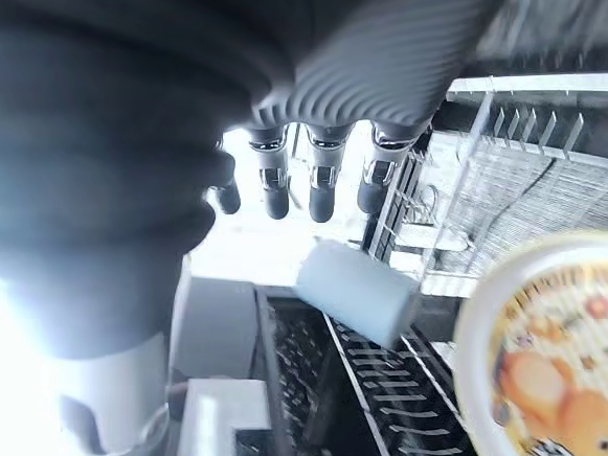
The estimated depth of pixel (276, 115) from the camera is 3.9 inches.
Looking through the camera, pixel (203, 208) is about 2.4 inches away.
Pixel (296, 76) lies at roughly 2.9 inches from the camera.
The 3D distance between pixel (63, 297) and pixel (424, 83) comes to 3.3 inches.
